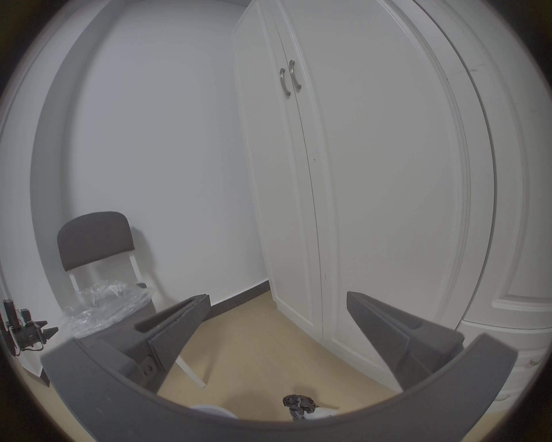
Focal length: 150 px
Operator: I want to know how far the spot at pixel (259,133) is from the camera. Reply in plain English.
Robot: Looks like 0.544 m.
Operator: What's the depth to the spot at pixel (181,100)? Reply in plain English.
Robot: Estimated at 0.634 m.
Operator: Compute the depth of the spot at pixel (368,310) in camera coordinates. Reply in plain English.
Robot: The depth is 0.064 m.
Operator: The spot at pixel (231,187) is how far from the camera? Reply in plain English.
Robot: 0.874 m or so.
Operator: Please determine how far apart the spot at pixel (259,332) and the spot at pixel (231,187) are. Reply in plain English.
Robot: 0.859 m
